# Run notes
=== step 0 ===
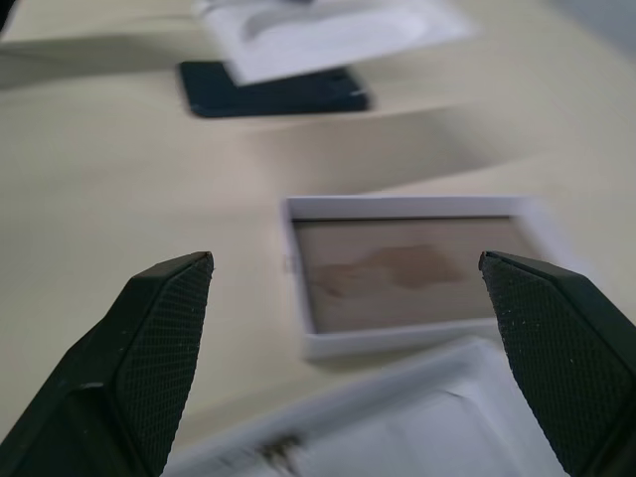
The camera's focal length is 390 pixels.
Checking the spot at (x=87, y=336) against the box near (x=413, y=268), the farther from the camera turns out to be the box near (x=413, y=268).
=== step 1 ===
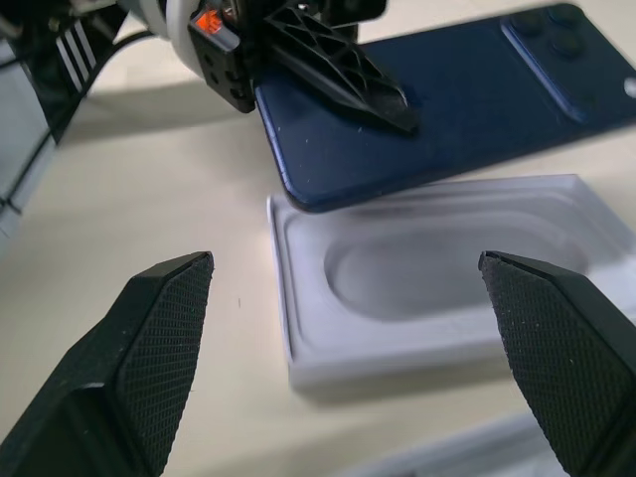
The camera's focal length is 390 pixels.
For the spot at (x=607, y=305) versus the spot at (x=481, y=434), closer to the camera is the spot at (x=607, y=305).
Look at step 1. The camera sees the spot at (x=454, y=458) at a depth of 13.2 cm.
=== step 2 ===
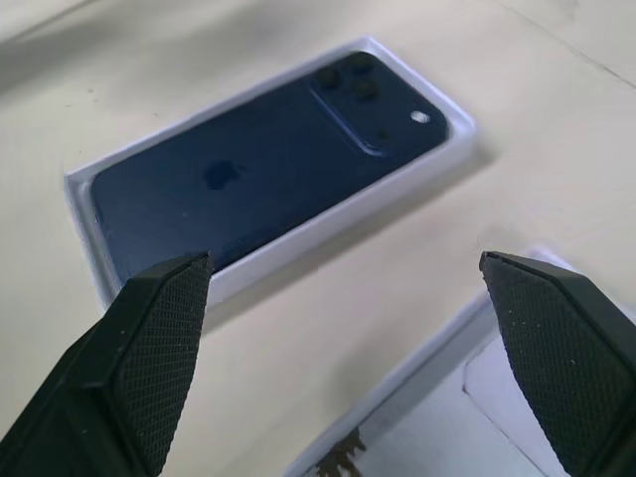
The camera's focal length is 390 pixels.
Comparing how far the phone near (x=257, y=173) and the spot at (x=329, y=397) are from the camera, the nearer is the spot at (x=329, y=397).
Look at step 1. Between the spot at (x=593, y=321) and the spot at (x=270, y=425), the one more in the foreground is the spot at (x=593, y=321).
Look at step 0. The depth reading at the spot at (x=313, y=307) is 20.0 cm.
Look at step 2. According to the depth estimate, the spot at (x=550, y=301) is 7.4 cm from the camera.
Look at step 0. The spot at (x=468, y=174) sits 30.1 cm from the camera.
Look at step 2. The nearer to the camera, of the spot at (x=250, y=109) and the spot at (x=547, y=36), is the spot at (x=250, y=109).
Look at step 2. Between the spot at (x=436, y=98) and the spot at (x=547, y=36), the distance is 9.1 cm.
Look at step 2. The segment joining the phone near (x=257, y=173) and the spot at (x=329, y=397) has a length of 9.9 cm.
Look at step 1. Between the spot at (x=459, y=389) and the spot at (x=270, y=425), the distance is 7.3 cm.
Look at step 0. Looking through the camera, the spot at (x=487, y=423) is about 17.3 cm away.
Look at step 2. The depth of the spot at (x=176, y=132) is 19.7 cm.
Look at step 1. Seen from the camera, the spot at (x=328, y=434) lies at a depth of 14.1 cm.
